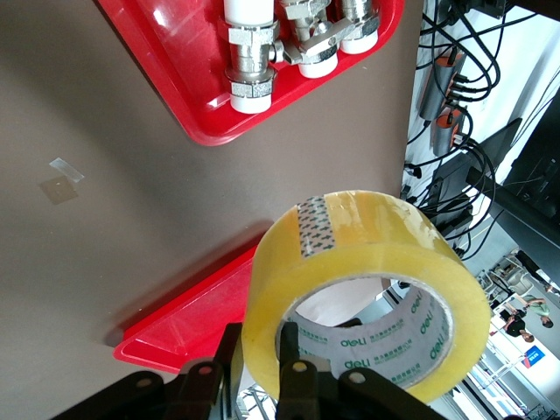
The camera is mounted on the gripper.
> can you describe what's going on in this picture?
a black gripper is at the bottom of the view, with a big yellowish roll right by its fingers. behind it is a brownish-grey table with red trays, one of them holding some metal and white fittings. off to the right there are black cables, dark equipment and a couple of people in the background.
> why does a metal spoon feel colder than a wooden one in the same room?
metal conducts heat away from your hand faster than wood does.
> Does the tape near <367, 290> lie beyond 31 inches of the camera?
yep
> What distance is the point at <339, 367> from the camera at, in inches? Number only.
7.4
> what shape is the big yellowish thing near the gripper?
a thick round ring
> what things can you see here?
there's a roll of clear yellowish tape, red trays, metal and white fittings, black cables, a black gripper and some people in the background.
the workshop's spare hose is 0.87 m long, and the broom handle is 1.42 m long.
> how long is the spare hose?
the spare hose is 0.87 m long.
